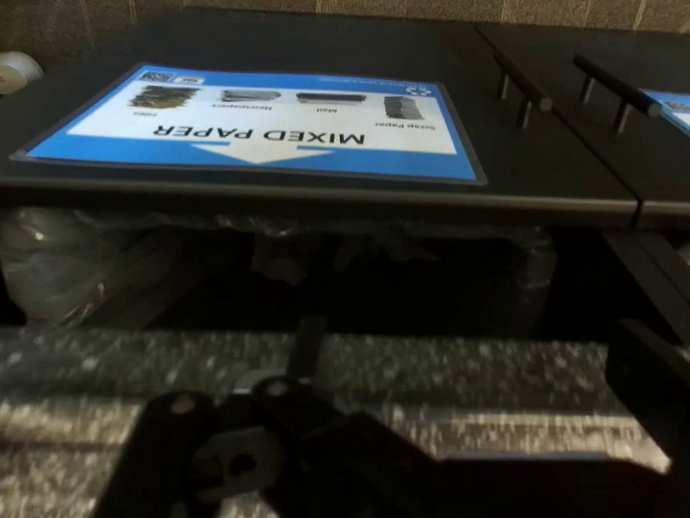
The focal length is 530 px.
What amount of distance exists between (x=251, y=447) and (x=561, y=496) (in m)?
0.057

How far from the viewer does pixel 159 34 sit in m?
0.650

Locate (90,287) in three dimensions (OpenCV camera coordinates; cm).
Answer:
(-19.6, 2.2, 41.6)

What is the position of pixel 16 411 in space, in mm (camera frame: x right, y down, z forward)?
(-96, 45, 159)

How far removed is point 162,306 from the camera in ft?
1.563

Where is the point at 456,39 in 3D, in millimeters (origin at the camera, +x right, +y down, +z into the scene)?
(151, -299, 713)

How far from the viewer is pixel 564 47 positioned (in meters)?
0.691

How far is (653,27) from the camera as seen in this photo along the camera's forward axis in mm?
842

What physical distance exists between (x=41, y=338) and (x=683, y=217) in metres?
0.348

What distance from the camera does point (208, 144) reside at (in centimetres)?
36.3

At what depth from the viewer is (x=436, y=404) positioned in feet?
0.538

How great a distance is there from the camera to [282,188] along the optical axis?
0.319 metres

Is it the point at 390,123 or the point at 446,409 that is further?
the point at 390,123

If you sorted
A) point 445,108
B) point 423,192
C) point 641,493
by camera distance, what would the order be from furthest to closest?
point 445,108, point 423,192, point 641,493

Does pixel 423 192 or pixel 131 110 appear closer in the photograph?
pixel 423 192

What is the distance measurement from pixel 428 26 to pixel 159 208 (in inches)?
23.38

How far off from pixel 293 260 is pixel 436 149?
13.2 cm

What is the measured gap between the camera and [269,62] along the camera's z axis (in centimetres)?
55.5

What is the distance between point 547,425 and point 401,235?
21.2cm

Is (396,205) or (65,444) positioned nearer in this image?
(65,444)

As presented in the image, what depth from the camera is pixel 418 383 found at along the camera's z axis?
17.1 cm

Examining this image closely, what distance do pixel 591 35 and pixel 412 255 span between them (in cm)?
61.7

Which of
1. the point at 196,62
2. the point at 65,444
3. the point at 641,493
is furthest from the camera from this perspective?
the point at 196,62
